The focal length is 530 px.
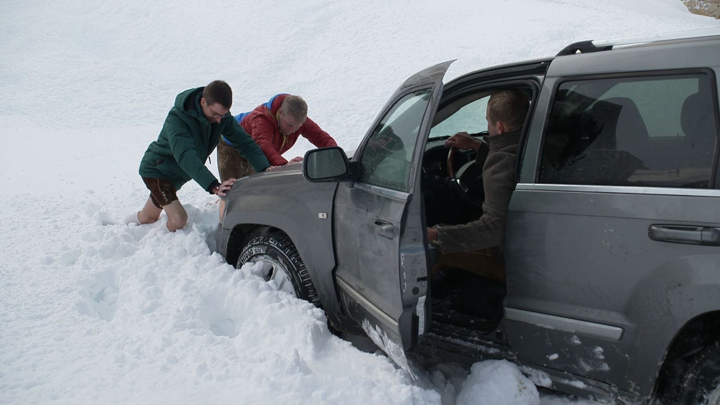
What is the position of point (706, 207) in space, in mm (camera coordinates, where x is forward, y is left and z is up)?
(1966, -1284, -20)

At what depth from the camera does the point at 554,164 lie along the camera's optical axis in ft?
8.06

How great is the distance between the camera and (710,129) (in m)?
2.03

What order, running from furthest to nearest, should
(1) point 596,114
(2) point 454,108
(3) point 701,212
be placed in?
(2) point 454,108
(1) point 596,114
(3) point 701,212

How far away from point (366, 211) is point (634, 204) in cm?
125

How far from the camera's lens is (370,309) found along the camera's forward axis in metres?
2.79

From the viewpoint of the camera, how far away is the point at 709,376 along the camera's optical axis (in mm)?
2068

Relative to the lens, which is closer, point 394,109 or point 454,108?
point 394,109

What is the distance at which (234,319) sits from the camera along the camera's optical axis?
11.3 ft

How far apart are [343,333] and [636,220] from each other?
2123mm

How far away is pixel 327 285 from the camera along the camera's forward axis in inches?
128

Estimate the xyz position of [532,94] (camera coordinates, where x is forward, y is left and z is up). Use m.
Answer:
(2.73, -0.89, 0.56)

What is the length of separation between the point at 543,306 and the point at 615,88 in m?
1.03

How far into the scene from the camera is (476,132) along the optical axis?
4.16m

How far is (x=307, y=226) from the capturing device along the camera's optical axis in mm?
3283

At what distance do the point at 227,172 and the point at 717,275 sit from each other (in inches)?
196

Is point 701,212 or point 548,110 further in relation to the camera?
point 548,110

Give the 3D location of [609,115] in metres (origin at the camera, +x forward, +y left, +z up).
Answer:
(2.34, -1.10, 0.38)

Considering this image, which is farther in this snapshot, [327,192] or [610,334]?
[327,192]

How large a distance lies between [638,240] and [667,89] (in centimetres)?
64

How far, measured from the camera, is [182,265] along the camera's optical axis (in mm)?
4043

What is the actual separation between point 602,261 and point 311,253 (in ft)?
5.56

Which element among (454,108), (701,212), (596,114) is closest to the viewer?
(701,212)
